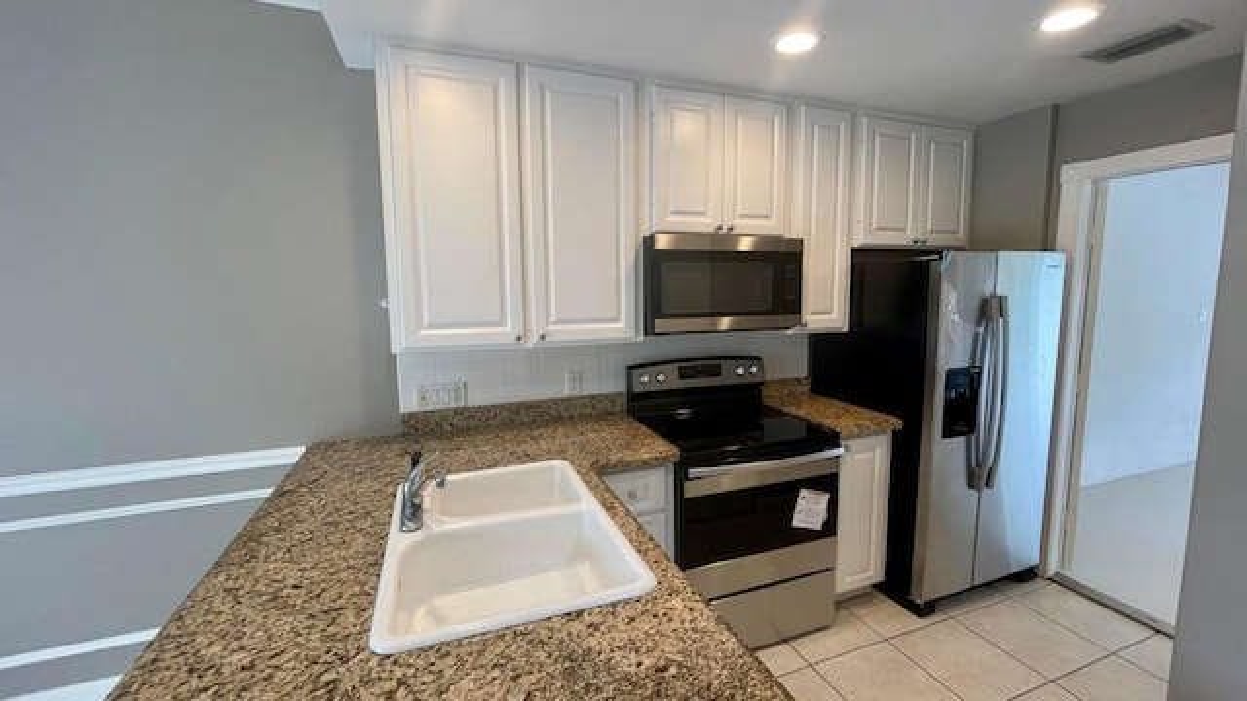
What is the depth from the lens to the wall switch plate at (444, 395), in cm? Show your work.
Edges: (414, 398), (467, 392)
Real size across the line of sight ≈ 22.8 cm
Apparent size = √((467 − 414)² + (398 − 392)²) = 53 px
Focal length ≈ 530 px
Distance = focal length × real size ÷ apparent size = 530 × 22.8 ÷ 53 = 228.0 cm
